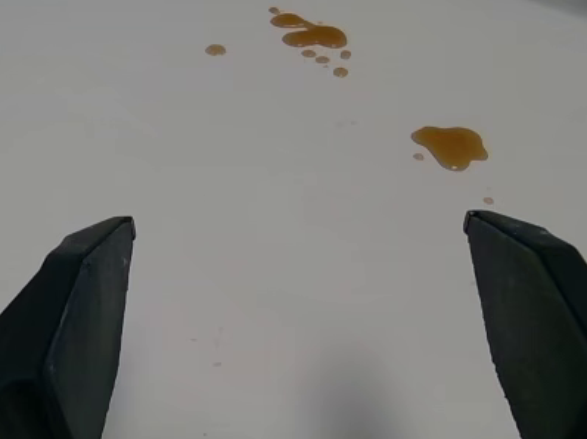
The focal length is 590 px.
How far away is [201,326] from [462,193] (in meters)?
0.131

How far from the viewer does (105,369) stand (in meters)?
0.098

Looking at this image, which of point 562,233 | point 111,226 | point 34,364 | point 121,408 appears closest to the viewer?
point 34,364

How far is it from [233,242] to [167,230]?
26mm

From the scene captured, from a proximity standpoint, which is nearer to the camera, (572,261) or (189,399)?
(572,261)

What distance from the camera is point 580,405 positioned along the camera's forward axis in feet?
0.271

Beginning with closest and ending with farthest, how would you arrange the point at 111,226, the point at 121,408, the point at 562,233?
the point at 111,226 → the point at 121,408 → the point at 562,233

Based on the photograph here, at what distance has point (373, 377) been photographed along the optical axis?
0.611 feet

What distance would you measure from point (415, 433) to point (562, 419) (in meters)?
0.093

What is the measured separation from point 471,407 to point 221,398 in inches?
3.00

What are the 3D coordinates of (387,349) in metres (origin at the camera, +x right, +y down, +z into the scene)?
(0.030, 0.043, 0.194)

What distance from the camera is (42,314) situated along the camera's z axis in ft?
0.269

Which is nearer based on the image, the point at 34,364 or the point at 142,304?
the point at 34,364

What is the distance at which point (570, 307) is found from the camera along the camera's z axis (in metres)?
0.088

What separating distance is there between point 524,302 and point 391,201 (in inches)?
5.90

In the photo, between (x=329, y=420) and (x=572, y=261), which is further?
(x=329, y=420)

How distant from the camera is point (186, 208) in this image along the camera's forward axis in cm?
23.1

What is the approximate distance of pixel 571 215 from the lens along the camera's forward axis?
0.254 m

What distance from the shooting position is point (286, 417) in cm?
17.3

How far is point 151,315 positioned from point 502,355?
12.0 cm

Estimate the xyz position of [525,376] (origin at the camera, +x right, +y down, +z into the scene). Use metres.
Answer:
(0.038, 0.026, 0.099)

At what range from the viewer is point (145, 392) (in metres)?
0.173

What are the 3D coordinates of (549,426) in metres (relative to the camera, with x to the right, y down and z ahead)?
(0.039, 0.031, 0.091)
